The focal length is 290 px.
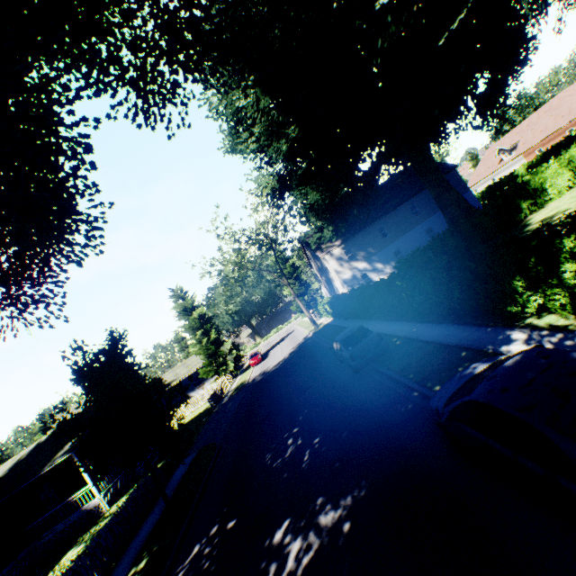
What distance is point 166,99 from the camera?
11.8m

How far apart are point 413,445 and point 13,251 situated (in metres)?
20.9

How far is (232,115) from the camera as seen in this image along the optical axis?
2511cm

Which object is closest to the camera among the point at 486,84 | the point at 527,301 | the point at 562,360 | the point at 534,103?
the point at 562,360

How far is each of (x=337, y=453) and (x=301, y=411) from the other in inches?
197

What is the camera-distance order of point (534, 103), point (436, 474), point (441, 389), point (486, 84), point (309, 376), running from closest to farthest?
point (436, 474) → point (441, 389) → point (309, 376) → point (486, 84) → point (534, 103)

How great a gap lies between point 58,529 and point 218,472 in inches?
578

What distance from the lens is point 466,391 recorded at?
4.93 meters

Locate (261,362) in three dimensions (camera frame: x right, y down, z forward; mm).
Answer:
(-3713, 10385, 40281)

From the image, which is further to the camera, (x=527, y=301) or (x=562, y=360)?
(x=527, y=301)

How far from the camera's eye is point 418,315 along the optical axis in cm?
1529

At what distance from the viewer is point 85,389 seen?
11.1 meters

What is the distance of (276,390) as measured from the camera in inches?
777

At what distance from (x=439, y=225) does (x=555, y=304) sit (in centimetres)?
3158

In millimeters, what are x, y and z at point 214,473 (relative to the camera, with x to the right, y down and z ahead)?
(-3277, 8303, 12867)

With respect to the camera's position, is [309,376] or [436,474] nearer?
[436,474]

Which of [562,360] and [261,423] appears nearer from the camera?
[562,360]

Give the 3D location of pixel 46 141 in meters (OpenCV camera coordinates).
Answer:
(-11.42, -6.91, 13.61)

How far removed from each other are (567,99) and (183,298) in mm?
63857

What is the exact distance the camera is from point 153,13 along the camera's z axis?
951cm

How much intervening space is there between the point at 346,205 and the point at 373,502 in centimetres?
2372

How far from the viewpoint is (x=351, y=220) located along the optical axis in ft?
123

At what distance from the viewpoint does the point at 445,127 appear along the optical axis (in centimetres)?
2658
